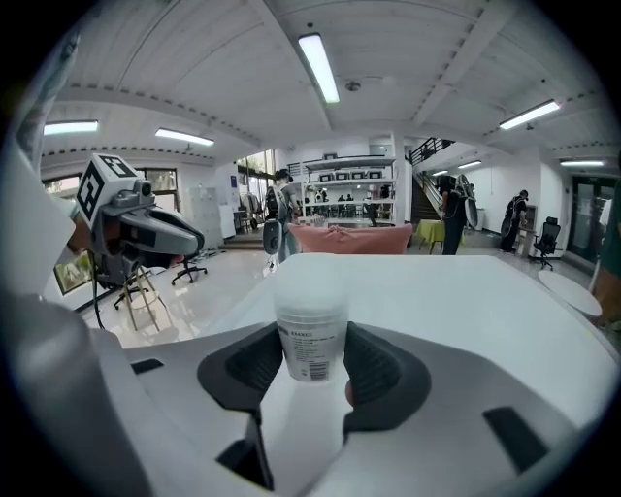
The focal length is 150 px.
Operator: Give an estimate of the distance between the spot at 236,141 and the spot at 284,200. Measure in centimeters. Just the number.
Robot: 264.0
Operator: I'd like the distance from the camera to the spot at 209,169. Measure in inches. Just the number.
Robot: 151.1
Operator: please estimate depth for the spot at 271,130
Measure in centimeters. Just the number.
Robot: 286.2
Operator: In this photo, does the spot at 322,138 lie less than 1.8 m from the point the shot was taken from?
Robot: No.
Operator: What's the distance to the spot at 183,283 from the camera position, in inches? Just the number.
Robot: 81.2
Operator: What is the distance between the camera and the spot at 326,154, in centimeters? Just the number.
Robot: 274.6
